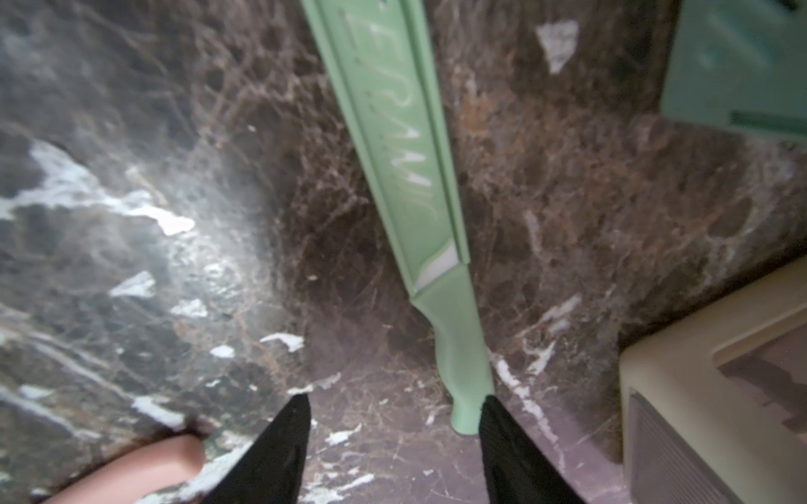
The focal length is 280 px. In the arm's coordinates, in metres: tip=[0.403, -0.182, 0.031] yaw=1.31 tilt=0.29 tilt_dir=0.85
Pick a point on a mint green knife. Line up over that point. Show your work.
Mint green knife: at (406, 174)
Where the gripper would land: (384, 373)
Offset right in the image ≈ 0.007 m
Offset up in the image ≈ 0.072 m
Image right, in the arm's axes = (cos(yaw), sin(yaw)) = (cos(1.31), sin(1.31)) = (0.258, 0.966)
Image up, in the arm's axes = (-sin(yaw), cos(yaw)) = (-0.966, 0.258)
Move = offset right * image right + offset up * image up = 0.007 * (0.258, 0.966) + 0.072 * (-0.966, 0.258) = (-0.068, 0.025) m
Goal = tip + move = (0.403, -0.182) + (-0.068, 0.025) = (0.335, -0.157) m
Distance to move = sqrt((-0.068)^2 + 0.025^2) = 0.072 m
Lined up before moving (within 0.02 m)? 0.072 >= 0.02, so no
